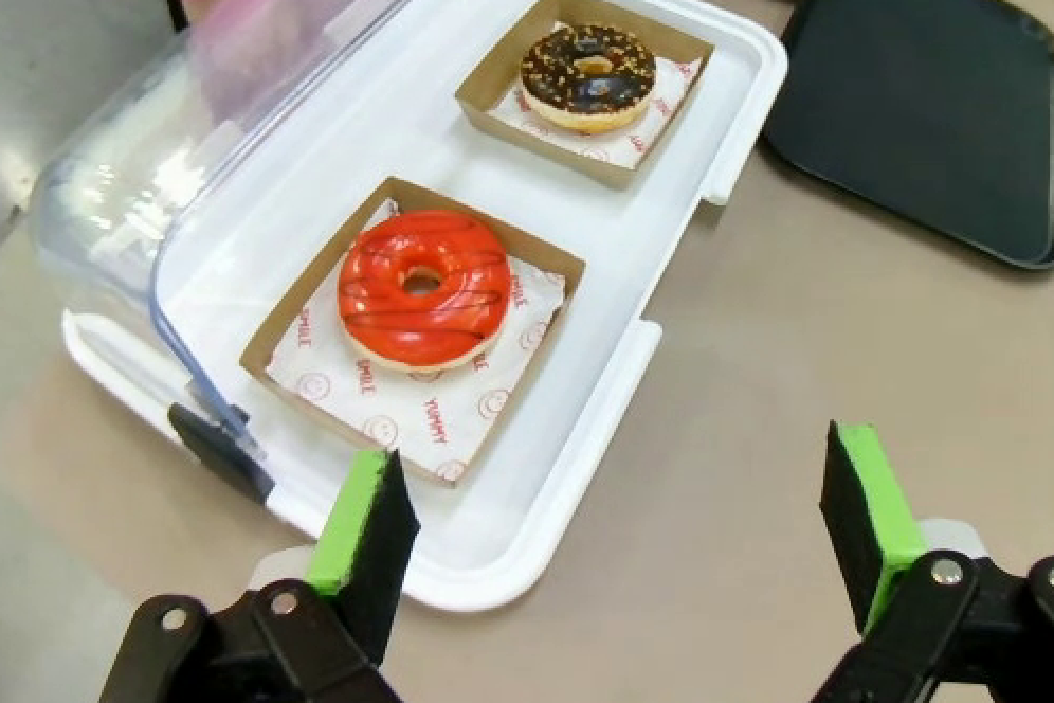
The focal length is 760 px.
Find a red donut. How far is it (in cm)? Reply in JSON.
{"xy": [426, 278], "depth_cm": 40.0}
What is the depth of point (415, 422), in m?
0.38
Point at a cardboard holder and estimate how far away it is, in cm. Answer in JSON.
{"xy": [570, 7], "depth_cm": 55.4}
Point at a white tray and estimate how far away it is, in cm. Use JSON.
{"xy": [492, 532], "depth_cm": 35.5}
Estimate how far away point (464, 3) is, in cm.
58.2
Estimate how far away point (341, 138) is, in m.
0.49
